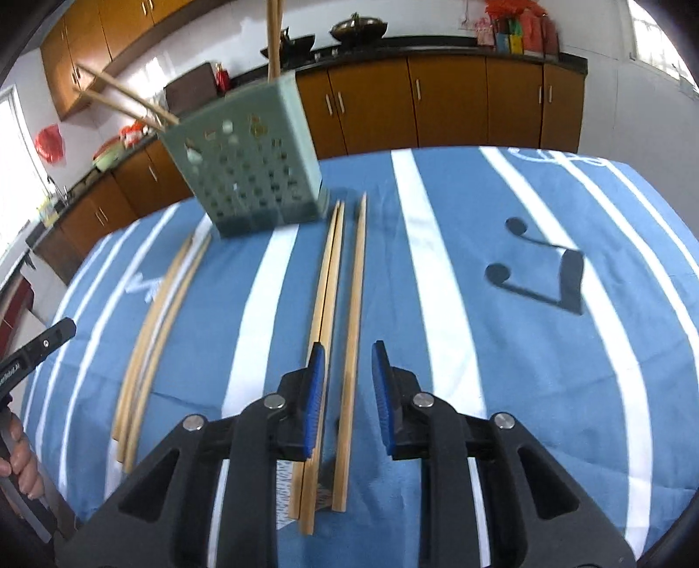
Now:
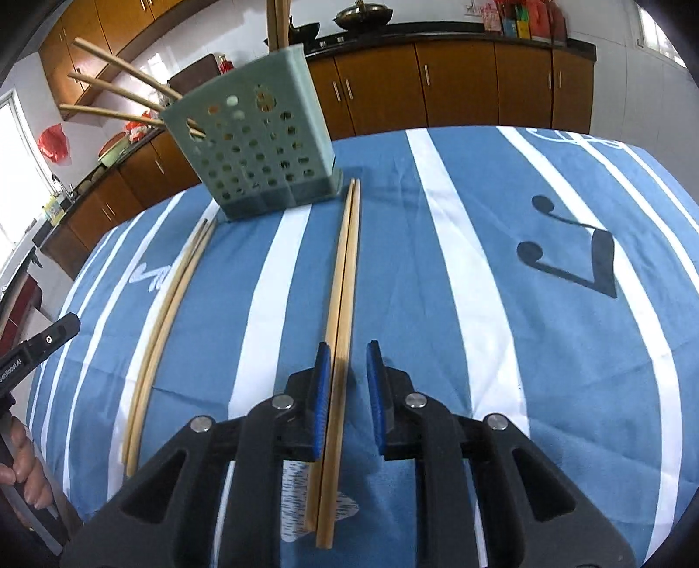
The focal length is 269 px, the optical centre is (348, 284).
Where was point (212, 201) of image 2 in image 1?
[205, 217]
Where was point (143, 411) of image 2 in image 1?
[141, 413]
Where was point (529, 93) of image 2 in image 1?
[519, 109]
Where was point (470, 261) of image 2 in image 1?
[441, 282]
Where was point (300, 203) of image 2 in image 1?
[288, 223]
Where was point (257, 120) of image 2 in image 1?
[251, 146]
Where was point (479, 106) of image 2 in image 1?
[469, 122]
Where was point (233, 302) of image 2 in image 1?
[225, 315]
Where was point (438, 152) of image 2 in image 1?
[420, 175]
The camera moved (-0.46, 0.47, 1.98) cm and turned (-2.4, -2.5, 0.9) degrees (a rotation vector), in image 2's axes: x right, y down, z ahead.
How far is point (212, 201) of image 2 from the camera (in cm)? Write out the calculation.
Same point in image 1: (205, 217)
Lens distortion: too large to triangulate
Depth ≈ 31.0 cm
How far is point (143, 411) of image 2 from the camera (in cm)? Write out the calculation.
Same point in image 1: (141, 413)
Lens distortion: too large to triangulate
Depth ≈ 13.7 cm
